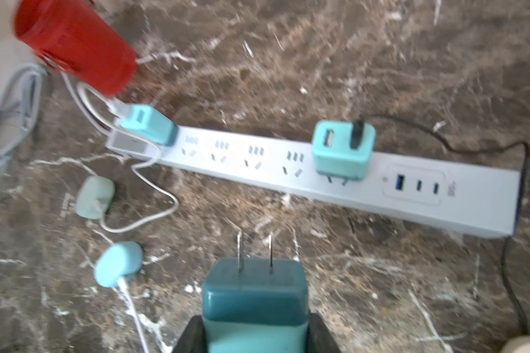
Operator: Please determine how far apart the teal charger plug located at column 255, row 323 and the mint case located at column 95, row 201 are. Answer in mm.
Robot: My estimate is 318 mm.
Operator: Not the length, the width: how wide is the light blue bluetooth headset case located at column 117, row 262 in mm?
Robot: I'd put it at 42 mm.
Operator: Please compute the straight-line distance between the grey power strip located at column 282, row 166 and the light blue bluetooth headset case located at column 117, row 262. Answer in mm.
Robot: I get 225 mm.
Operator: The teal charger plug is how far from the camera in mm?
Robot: 83 mm, roughly.
